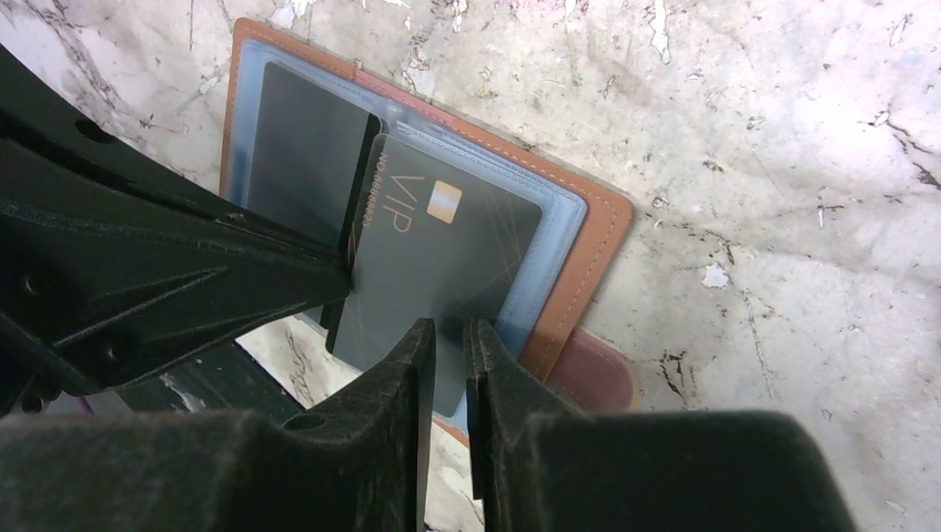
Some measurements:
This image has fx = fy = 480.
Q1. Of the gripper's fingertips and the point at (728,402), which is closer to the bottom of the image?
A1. The point at (728,402)

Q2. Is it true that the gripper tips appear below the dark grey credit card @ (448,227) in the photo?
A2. Yep

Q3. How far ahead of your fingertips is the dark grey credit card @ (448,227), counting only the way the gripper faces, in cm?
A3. 2.2

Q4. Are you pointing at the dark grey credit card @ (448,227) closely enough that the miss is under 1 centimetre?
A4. Nope

